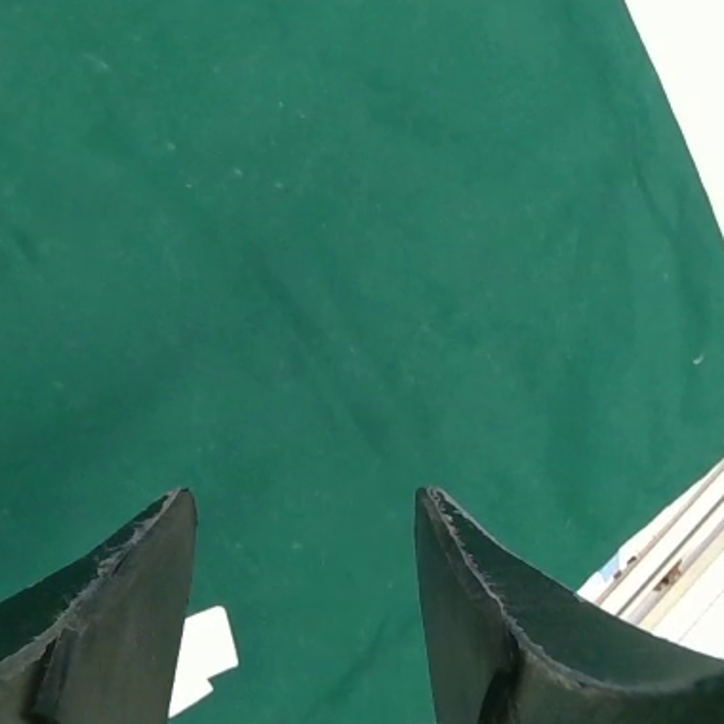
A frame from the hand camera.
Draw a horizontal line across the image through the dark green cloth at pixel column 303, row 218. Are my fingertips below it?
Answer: yes
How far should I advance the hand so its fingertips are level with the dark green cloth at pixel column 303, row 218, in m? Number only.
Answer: 0.13
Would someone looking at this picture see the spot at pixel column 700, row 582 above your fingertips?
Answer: no
